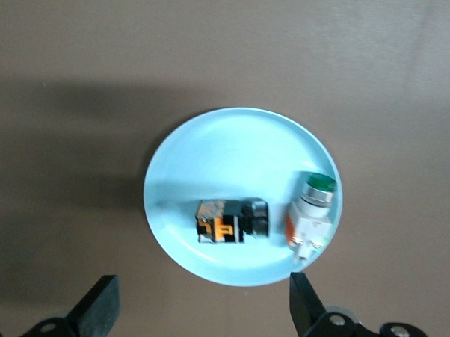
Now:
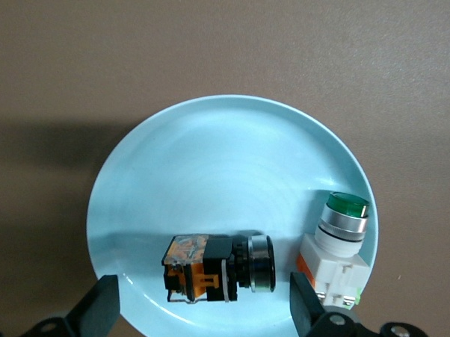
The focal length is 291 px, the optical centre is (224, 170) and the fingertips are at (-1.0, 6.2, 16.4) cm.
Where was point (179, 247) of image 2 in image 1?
[205, 208]
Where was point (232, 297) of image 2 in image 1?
[241, 241]
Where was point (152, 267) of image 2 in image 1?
[186, 221]
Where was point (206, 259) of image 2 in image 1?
[224, 216]
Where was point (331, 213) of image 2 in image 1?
[309, 188]
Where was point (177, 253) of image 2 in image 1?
[205, 211]
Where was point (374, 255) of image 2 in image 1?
[336, 216]
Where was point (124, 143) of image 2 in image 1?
[170, 138]
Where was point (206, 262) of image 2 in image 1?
[224, 217]
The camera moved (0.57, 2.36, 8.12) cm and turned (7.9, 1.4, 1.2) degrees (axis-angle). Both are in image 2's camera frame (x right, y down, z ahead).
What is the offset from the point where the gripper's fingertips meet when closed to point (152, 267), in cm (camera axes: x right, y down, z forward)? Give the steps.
In image 1: (186, 221)
Lens distortion: small
Corrected for the turn = (186, 221) rotated by (-7.9, -1.4, -1.2) degrees = (179, 265)
Disparity in x = 179 - 152 = 27 px
Pixels from centre = 179 - 224 = -45 px
Depth = (focal length * move right - pixels from centre * move ahead) / disparity = (291 * 0.57 - (-45) * 8.12) / 27 = (165.87 - (-365.4)) / 27 = 531.27 / 27 = 19.7 cm
Right of the camera = (x - centre x) * depth / focal length = (152 - 224) * 19.7 / 291 = -4.9 cm
Down from the camera = (y - centre y) * depth / focal length = (267 - 170) * 19.7 / 291 = 6.6 cm
From the fingertips = (right, down, depth) - fingertips = (-4.9, 6.6, 19.7) - (-1.0, 6.2, 16.4) = (-3.9, 0.4, 3.3) cm
Between the fingers? no
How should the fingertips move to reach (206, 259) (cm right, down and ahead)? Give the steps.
In image 1: (224, 216)
Lens distortion: small
Corrected for the turn = (224, 216) rotated by (-7.9, -1.4, -1.2) degrees = (218, 258)
Disparity in x = 218 - 206 = 12 px
Pixels from centre = 218 - 224 = -6 px
Depth = (focal length * move right - pixels from centre * move ahead) / disparity = (291 * 0.57 - (-6) * 8.12) / 12 = (165.87 - (-48.72)) / 12 = 214.59 / 12 = 17.9 cm
Right of the camera = (x - centre x) * depth / focal length = (206 - 224) * 17.9 / 291 = -1.1 cm
Down from the camera = (y - centre y) * depth / focal length = (259 - 170) * 17.9 / 291 = 5.5 cm
From the fingertips = (right, down, depth) - fingertips = (-1.1, 5.5, 17.9) - (-1.0, 6.2, 16.4) = (-0.1, -0.7, 1.5) cm
Between the fingers? no
